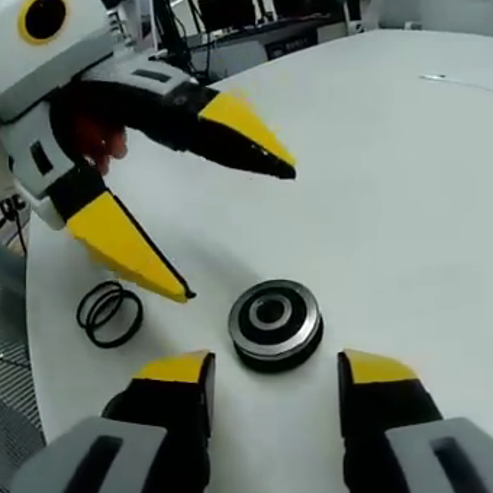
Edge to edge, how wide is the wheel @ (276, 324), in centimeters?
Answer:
4.1cm
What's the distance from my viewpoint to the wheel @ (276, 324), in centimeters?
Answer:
12.4cm
